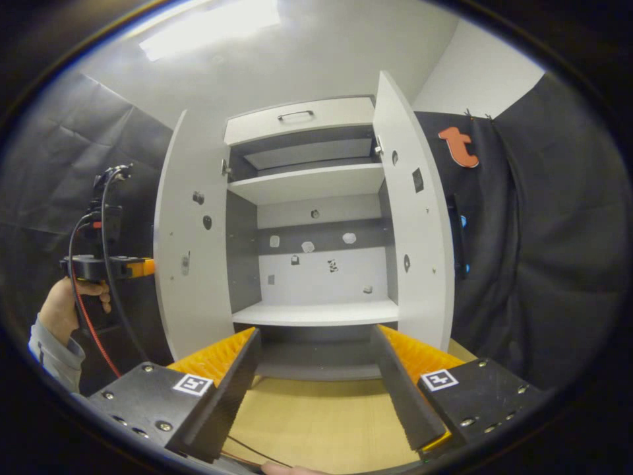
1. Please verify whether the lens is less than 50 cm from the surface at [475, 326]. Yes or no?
No.
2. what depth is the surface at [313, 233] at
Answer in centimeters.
87.0 cm.
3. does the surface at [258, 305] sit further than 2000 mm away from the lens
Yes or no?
No.
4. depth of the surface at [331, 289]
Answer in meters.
0.834 m.
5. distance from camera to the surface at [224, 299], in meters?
0.557 m.
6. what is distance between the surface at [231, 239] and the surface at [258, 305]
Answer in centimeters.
32.8 cm.
